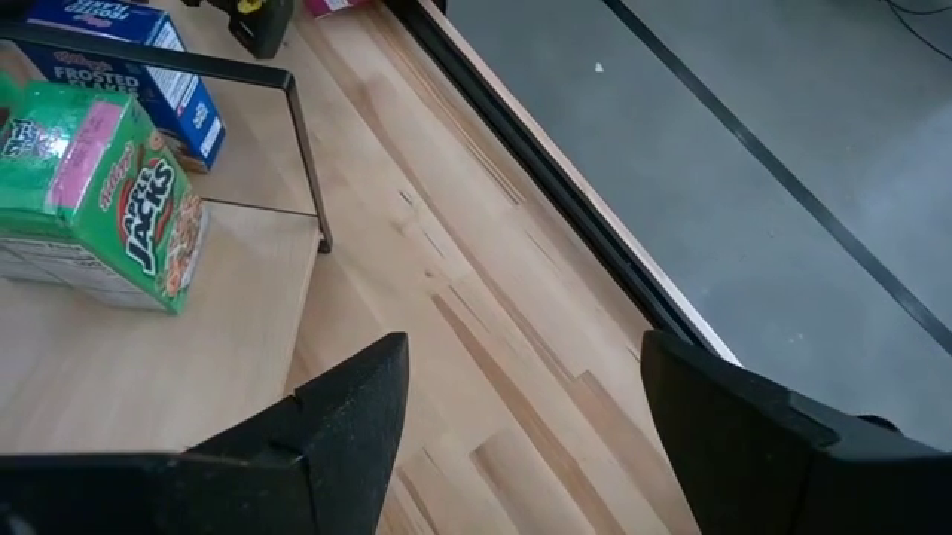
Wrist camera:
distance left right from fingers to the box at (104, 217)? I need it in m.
left 0.18 meters

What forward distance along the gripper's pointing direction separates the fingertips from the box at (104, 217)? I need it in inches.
4 inches

